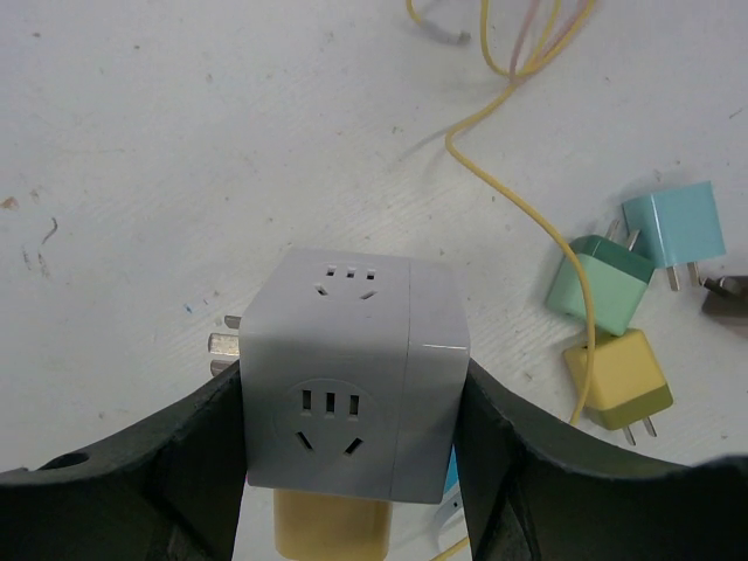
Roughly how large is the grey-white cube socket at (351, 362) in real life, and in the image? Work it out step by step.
Physical size ≈ 7.3 cm
Endpoints: (337, 495), (363, 255)
Size in pixels = √((363 - 337)² + (495 - 255)²) = 241 px
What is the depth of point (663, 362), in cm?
26.7
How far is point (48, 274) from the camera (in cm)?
25.7
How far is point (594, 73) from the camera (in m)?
0.271
